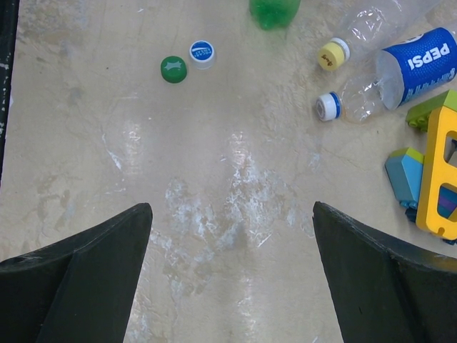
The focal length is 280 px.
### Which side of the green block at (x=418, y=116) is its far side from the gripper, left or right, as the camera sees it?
right

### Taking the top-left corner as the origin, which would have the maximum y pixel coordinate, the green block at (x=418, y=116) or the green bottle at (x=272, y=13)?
the green block

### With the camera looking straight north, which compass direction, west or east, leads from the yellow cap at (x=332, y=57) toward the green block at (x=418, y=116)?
east

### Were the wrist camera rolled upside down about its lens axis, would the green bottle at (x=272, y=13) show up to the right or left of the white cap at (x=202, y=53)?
left

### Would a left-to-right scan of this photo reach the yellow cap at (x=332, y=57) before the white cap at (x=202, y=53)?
no

